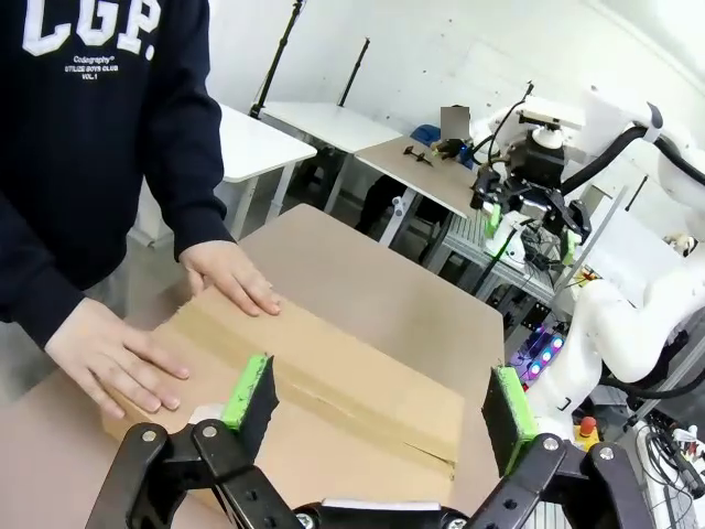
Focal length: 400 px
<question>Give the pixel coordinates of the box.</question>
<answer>x=332, y=380</answer>
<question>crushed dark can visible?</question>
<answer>no</answer>
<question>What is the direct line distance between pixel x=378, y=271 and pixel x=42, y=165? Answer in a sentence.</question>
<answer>My estimate is 689 mm.</answer>
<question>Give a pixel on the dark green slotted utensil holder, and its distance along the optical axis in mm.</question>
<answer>This photo doesn't show any dark green slotted utensil holder.</answer>
